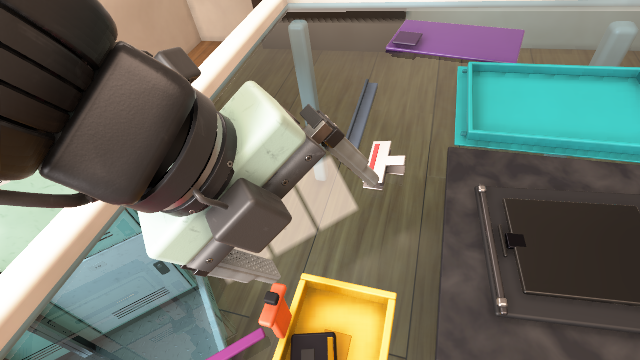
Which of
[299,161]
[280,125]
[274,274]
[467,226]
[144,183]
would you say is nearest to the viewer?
[144,183]

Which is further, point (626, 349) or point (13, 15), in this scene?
point (626, 349)

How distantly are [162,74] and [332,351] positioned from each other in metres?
0.30

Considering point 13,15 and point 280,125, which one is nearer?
point 13,15

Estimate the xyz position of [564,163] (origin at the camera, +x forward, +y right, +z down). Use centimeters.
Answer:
(48.8, 34.8, -2.3)

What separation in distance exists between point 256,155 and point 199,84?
1.963 feet

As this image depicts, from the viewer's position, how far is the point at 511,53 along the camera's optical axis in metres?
0.69

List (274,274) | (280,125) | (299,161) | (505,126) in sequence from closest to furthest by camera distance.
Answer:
1. (280,125)
2. (299,161)
3. (274,274)
4. (505,126)

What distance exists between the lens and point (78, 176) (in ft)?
0.45

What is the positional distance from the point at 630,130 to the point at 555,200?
216 millimetres

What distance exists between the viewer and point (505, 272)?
1.253 feet

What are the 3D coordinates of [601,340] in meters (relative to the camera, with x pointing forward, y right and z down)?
(0.333, 0.274, 0.156)

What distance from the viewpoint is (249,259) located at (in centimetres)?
28.1

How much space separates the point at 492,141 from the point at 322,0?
719mm

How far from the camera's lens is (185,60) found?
0.770 feet

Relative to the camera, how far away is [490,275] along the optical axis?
0.38 m

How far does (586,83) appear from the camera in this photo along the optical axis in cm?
61.0

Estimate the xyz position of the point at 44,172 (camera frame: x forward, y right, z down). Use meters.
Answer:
(0.134, -0.108, -0.003)

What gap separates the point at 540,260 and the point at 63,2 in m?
0.45

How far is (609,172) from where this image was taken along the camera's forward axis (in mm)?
468

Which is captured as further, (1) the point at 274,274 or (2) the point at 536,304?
(2) the point at 536,304

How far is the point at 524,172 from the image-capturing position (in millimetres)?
485

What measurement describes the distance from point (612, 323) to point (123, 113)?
0.45 meters
